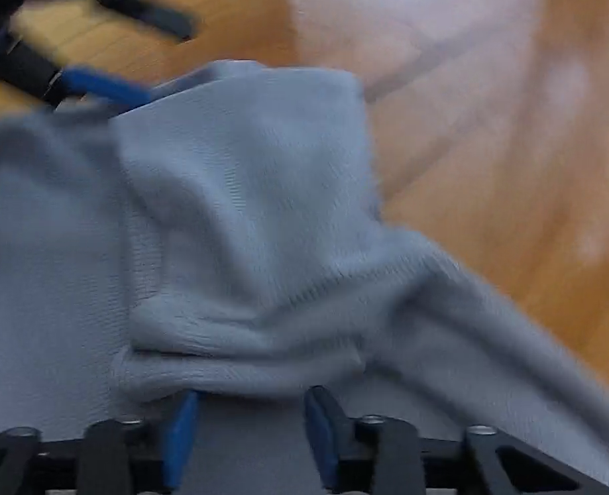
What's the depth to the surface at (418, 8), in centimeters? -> Estimated at 36.8 cm.
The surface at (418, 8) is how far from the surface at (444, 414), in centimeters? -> Roughly 34.2 cm in a straight line.
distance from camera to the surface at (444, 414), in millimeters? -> The surface at (444, 414) sits about 140 mm away.
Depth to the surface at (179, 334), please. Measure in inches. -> Looks like 5.6 in.
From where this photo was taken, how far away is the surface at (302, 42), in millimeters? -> Around 330 mm.
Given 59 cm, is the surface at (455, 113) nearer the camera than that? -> yes
